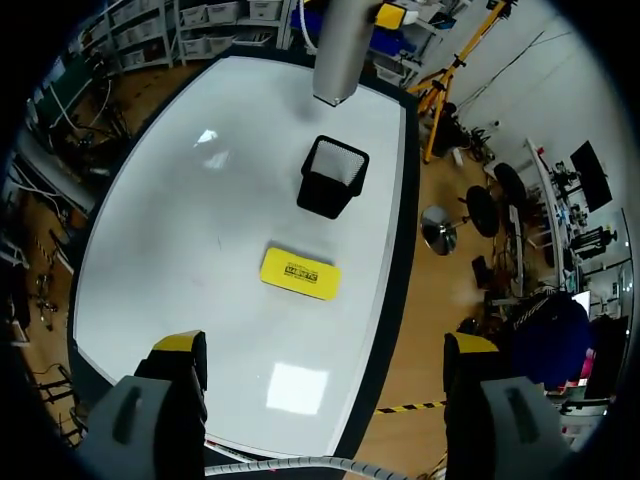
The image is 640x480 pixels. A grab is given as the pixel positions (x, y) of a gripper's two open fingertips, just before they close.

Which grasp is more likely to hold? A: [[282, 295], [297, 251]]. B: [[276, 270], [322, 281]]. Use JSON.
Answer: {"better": "A", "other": "too_narrow"}

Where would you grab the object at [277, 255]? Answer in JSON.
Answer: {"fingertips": [[292, 298], [306, 254]]}

